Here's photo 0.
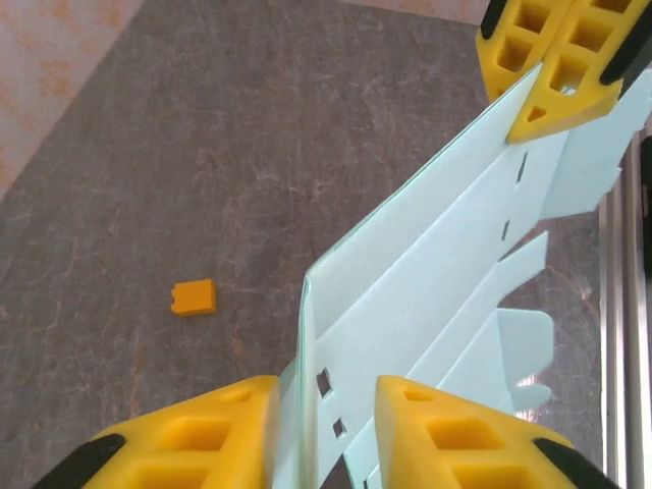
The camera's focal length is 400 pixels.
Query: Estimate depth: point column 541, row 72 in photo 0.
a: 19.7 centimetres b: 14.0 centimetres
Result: b
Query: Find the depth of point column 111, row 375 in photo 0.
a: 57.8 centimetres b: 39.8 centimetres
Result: b
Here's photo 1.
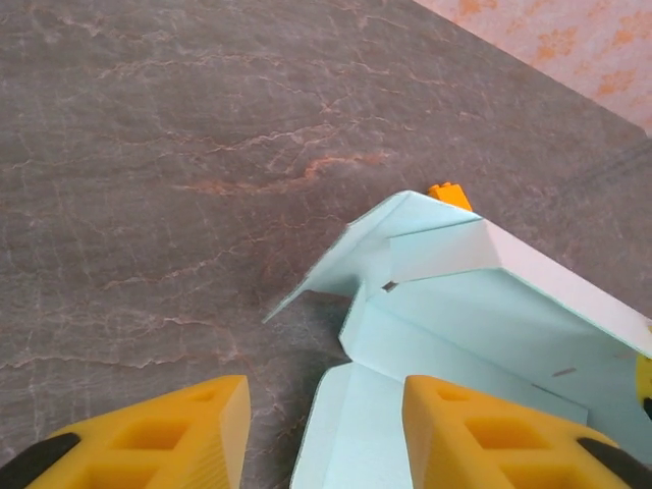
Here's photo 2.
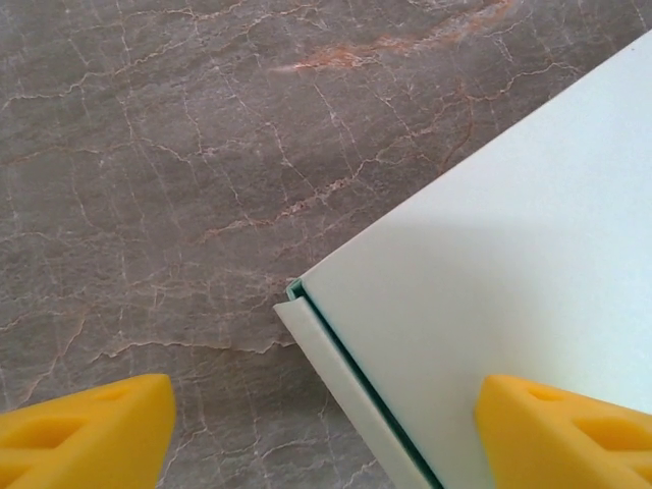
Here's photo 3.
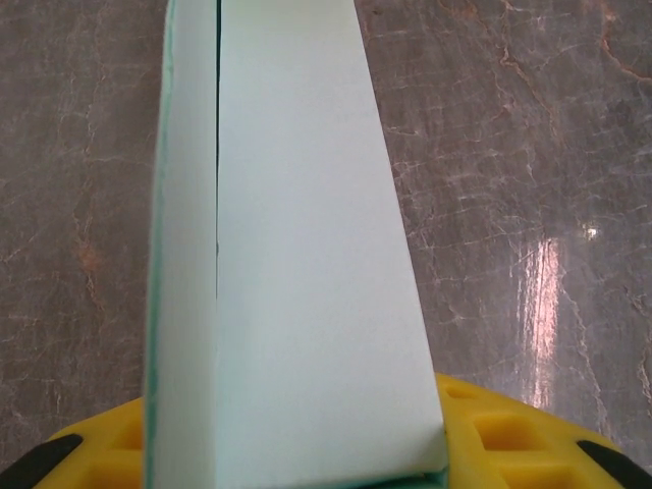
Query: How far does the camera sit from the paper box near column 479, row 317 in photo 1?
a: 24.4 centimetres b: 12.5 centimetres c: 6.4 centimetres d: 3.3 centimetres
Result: a
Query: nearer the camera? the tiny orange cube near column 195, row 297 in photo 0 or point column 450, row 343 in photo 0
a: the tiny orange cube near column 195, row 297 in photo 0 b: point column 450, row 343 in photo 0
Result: b
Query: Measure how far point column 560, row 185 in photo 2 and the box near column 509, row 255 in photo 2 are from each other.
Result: 2.3 centimetres.
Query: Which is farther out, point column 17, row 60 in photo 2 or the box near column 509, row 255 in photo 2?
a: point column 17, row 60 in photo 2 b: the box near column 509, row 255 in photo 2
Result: a
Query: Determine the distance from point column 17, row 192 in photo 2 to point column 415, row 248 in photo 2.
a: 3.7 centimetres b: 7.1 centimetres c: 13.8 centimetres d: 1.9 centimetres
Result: c
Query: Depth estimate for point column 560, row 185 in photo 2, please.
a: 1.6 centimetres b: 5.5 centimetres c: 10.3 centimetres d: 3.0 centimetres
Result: c
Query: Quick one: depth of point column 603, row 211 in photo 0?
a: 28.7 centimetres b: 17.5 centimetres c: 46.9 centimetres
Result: c
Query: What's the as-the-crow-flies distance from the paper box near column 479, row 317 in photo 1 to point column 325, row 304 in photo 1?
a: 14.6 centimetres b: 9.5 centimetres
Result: b
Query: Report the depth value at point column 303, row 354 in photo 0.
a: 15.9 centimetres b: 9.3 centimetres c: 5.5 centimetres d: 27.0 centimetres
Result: b
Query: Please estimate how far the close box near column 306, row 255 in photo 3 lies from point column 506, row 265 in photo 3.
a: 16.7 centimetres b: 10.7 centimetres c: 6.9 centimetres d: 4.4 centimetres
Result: a
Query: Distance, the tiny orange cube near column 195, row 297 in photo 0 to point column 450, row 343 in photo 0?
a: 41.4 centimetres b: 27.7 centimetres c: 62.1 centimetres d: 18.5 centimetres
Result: b
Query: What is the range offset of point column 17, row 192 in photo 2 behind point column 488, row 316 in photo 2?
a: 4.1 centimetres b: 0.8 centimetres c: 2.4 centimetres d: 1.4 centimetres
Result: a
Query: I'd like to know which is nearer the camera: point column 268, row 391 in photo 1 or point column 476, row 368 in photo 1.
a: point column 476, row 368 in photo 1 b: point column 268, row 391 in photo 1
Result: b
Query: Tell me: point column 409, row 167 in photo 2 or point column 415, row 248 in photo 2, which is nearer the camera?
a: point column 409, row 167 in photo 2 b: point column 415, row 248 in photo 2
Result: b
